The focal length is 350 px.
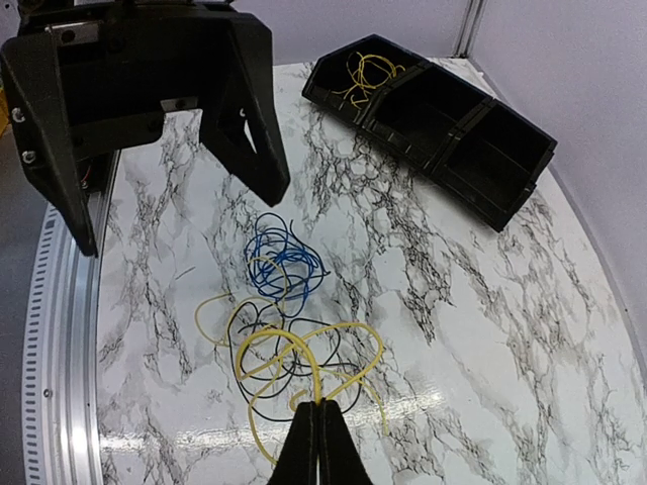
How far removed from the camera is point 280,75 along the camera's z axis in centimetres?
59.9

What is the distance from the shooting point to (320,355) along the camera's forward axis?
13.89 inches

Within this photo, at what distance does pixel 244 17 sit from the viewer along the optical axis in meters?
0.130

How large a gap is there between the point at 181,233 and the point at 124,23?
0.347 metres

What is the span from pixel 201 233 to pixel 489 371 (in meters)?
0.383

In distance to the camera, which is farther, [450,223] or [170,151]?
[170,151]

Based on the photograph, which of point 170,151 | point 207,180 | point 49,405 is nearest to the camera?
point 49,405

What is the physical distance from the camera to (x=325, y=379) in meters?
0.340

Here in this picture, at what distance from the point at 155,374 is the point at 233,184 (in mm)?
266

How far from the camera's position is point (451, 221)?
43.9cm

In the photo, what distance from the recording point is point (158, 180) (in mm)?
470

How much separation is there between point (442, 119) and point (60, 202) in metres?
0.575

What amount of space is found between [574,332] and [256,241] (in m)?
0.433

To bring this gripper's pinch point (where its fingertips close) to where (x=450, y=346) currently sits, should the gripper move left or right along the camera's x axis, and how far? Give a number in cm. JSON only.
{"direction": "right", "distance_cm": 14.9}

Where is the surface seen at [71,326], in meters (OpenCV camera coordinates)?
(-0.308, 0.110, 0.357)

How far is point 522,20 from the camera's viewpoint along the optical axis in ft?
1.612

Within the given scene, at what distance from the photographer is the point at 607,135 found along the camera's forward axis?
0.383 m

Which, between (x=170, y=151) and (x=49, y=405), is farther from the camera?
(x=170, y=151)

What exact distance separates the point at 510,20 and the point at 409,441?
0.739 metres

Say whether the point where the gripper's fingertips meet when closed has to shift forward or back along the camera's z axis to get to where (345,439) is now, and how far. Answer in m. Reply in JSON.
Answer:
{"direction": "back", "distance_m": 0.022}

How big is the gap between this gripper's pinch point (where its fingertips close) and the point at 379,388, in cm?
27.1

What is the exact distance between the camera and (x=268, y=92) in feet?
0.413

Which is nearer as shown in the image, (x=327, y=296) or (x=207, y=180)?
(x=327, y=296)

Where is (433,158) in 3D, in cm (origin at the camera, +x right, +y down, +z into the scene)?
(15.4, -10.7, 43.0)

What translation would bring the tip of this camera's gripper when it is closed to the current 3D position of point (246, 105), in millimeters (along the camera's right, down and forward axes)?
(-28, -103, 32)

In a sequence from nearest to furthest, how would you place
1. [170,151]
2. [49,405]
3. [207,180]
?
[49,405] < [207,180] < [170,151]

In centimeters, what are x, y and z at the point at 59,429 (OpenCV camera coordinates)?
(-30.2, 22.4, 29.1)
